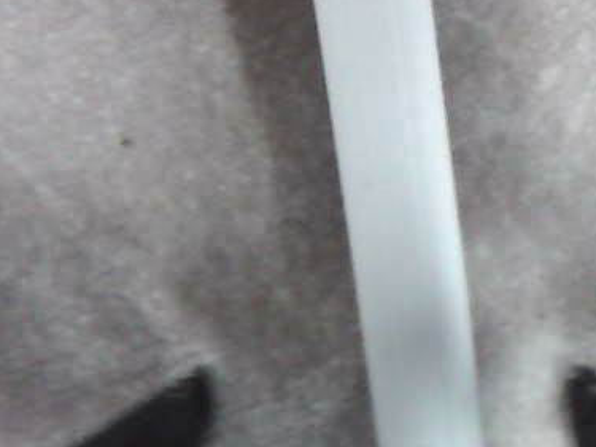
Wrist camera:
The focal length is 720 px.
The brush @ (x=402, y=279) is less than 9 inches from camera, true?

Yep

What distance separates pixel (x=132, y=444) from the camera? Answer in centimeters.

Around 10.3 centimeters

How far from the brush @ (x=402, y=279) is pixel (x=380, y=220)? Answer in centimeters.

Around 1.0 centimeters

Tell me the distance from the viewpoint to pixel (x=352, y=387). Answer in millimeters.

Around 134 millimeters

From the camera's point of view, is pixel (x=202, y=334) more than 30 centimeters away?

Nope

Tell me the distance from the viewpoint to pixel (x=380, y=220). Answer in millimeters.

Around 117 millimeters

